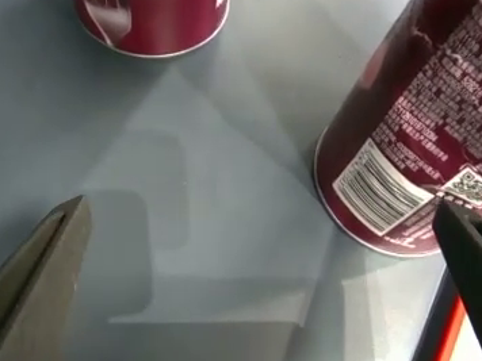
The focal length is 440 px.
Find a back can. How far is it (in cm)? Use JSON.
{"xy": [152, 16], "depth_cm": 15.0}
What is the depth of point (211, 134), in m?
0.164
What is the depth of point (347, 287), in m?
0.151
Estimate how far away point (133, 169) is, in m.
0.156
